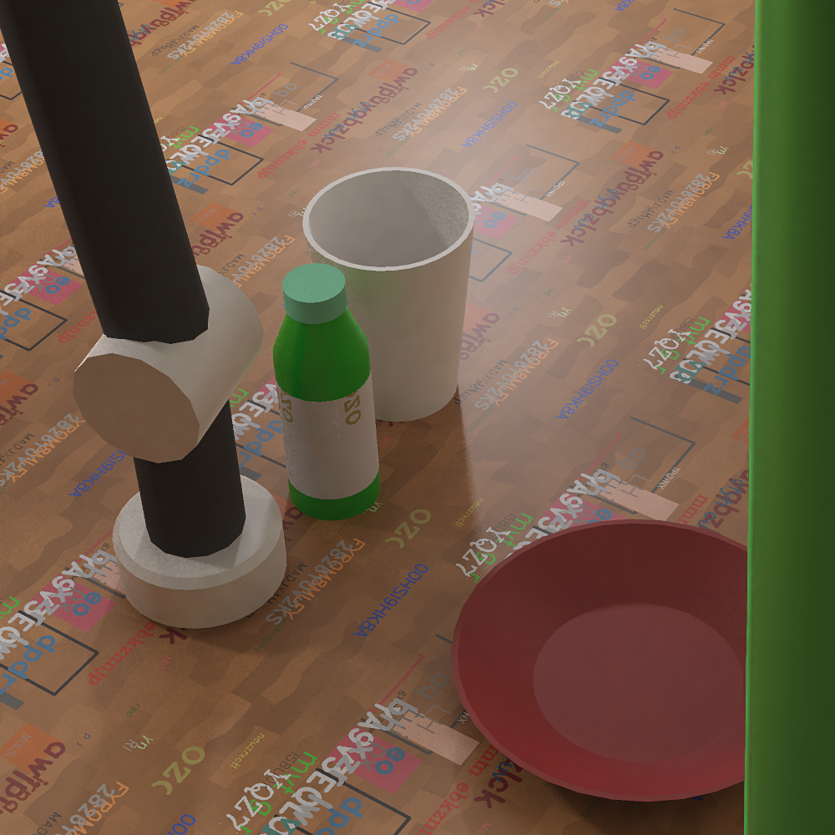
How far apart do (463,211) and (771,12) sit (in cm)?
64.4

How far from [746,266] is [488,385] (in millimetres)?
177

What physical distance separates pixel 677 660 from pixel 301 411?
0.709 feet

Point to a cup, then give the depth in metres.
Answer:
[402,297], 1.081 metres

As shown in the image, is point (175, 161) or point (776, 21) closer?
point (776, 21)

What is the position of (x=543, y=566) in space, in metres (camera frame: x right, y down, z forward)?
(0.060, 0.072, 1.042)

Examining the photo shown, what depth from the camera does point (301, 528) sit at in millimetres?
1095

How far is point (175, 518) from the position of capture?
101.7cm

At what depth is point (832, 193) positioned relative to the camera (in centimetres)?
47.6

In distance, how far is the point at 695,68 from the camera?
138.8cm

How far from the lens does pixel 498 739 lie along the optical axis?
95.7 cm

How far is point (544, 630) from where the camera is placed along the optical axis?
1.027 m

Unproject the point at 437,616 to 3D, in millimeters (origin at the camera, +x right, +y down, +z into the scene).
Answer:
(9, 96, 1045)

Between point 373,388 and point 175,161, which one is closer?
point 373,388

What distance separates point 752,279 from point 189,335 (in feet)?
1.533

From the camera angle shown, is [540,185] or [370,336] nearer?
[370,336]

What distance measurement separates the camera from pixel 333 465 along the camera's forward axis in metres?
1.072

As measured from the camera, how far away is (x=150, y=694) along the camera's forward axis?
40.06 inches
